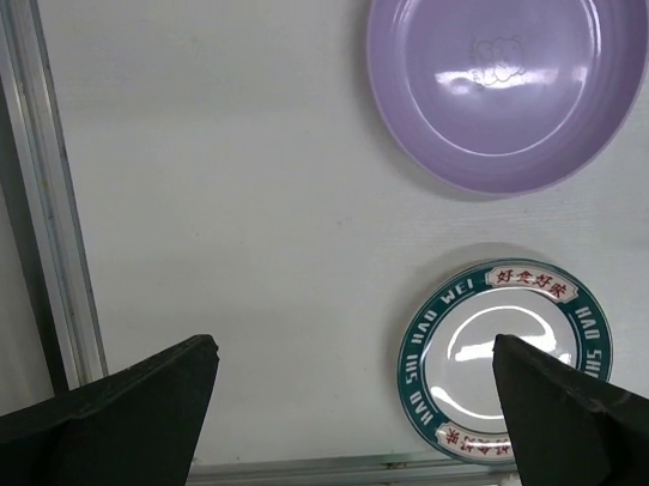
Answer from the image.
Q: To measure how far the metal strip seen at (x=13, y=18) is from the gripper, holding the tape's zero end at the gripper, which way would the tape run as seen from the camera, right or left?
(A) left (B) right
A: A
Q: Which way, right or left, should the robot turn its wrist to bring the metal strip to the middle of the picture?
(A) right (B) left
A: B
